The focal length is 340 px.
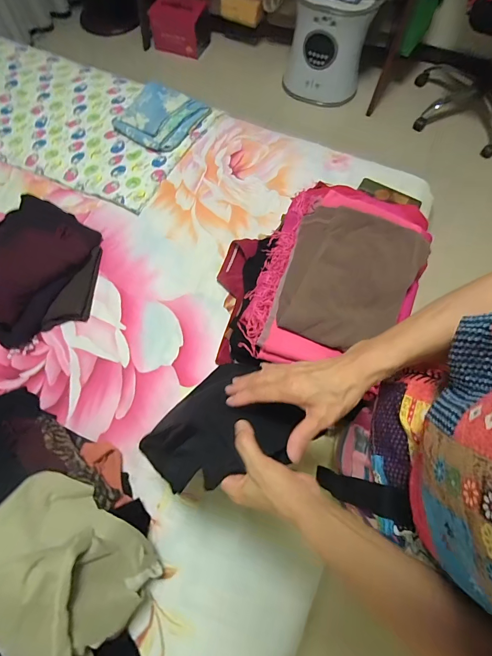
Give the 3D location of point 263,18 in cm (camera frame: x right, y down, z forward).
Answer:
(8.9, -163.6, 165.3)

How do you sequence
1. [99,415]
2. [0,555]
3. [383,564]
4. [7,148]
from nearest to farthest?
[383,564] → [0,555] → [99,415] → [7,148]

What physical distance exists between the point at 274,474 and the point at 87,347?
1.773 ft

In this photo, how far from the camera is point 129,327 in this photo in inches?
29.71

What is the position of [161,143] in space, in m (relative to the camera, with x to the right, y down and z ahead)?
(-0.233, -0.511, 0.883)

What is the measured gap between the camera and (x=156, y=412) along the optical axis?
69.5cm

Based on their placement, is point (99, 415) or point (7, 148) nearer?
point (99, 415)

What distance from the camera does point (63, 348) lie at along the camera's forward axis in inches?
28.79

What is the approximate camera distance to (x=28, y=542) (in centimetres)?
47.2

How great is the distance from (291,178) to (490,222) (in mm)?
1525

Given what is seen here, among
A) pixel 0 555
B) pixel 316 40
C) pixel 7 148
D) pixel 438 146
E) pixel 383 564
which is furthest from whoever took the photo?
pixel 438 146

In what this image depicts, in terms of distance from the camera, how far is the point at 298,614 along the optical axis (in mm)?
588

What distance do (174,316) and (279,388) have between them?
439mm

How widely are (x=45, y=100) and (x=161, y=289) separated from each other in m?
0.76

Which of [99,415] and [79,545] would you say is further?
[99,415]

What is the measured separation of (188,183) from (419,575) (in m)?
0.88

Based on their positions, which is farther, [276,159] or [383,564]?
[276,159]

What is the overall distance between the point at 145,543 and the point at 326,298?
49.3 centimetres

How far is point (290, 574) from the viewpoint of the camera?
2.032 feet

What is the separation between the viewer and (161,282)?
2.580ft

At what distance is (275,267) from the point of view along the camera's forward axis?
0.67 metres

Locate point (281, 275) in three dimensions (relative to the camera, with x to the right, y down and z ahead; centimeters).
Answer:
(6.7, -10.3, 64.1)

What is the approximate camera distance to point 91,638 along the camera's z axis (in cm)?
48.8
